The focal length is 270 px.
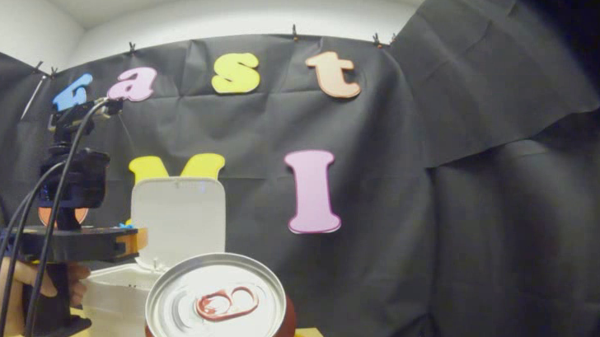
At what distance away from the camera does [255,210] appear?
0.82 m

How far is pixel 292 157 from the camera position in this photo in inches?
34.85

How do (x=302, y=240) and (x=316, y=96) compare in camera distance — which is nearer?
(x=302, y=240)

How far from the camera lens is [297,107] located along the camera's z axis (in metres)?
0.96

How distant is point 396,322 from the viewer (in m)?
0.73

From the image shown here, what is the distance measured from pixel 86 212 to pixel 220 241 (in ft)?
2.23

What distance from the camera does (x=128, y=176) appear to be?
0.80 m

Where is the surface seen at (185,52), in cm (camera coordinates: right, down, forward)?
(-46.4, -63.9, 103.0)

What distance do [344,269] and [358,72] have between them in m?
0.86

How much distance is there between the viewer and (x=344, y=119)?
0.94m

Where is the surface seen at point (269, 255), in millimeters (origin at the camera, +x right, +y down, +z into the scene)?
(-88, 306, 780)

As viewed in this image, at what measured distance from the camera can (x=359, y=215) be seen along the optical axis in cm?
85.2

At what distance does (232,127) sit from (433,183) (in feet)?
2.44

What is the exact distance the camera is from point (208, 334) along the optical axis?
0.247ft

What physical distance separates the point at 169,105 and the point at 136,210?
0.64m

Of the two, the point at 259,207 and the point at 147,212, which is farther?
the point at 259,207

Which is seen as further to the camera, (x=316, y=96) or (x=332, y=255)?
(x=316, y=96)

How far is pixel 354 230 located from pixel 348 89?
1.956ft

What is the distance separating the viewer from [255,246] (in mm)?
781

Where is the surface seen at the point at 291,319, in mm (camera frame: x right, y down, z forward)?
(0, 70, 93)

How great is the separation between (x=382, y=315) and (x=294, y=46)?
1248 mm
